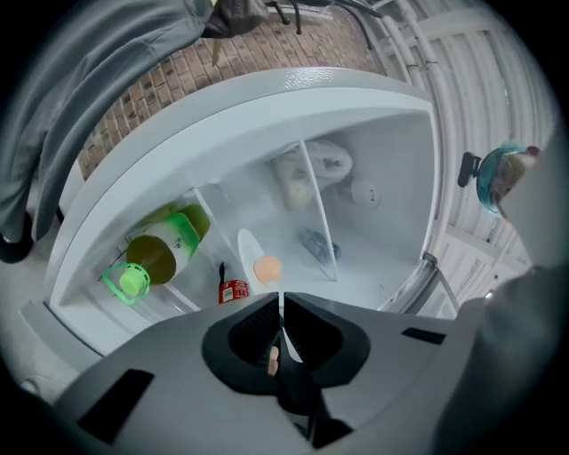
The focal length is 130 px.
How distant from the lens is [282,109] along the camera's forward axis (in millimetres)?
70

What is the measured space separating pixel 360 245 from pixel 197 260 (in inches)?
24.40

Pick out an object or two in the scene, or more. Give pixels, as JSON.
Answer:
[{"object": "plate", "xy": [250, 255]}]

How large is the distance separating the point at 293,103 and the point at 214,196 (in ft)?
1.441

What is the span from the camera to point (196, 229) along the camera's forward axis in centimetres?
26.8

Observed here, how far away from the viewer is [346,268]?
1.350ft

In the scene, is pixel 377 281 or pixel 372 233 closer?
pixel 377 281

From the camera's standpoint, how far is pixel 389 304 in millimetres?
270

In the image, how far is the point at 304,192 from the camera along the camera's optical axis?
43.5cm

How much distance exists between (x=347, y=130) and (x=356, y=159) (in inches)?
3.47

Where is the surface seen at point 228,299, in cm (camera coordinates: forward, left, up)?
(33.1, 15.2, -20.3)

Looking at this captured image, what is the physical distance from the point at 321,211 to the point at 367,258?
11.17 inches

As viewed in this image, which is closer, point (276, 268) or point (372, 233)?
point (276, 268)

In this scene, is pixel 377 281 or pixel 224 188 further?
pixel 224 188

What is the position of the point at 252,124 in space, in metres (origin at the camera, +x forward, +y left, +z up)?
(0.069, 0.018, 0.062)

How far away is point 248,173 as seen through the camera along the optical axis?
45.3 centimetres

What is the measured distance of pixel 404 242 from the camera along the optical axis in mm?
315

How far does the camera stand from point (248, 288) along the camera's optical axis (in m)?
0.394
